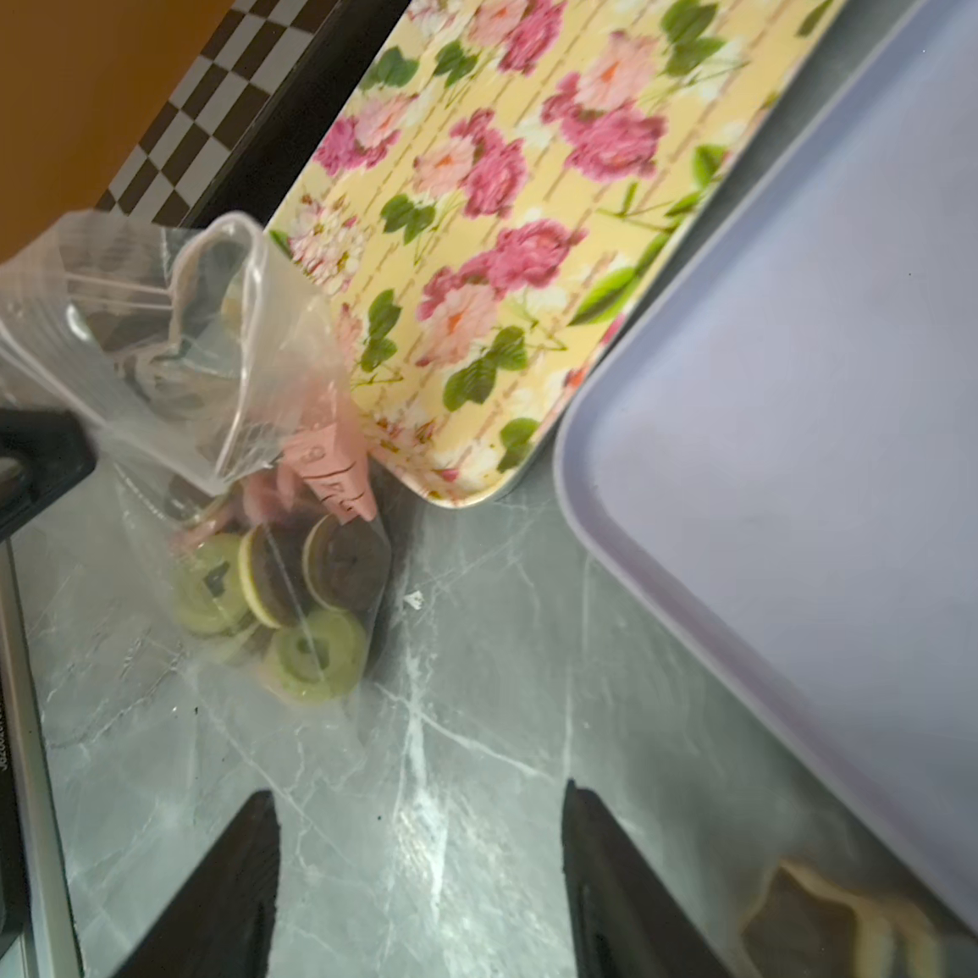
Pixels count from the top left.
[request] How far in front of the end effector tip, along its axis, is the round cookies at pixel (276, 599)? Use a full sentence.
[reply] The remaining forward travel before the fingers are even with the round cookies at pixel (276, 599) is 3.1in.
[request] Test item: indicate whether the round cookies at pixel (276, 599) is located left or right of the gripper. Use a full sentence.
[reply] Aligning the TCP with the round cookies at pixel (276, 599) requires a shift to the left.
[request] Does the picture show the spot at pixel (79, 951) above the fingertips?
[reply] No.
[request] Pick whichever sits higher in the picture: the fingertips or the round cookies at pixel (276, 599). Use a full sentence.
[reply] In the picture, the round cookies at pixel (276, 599) appears higher than the fingertips.
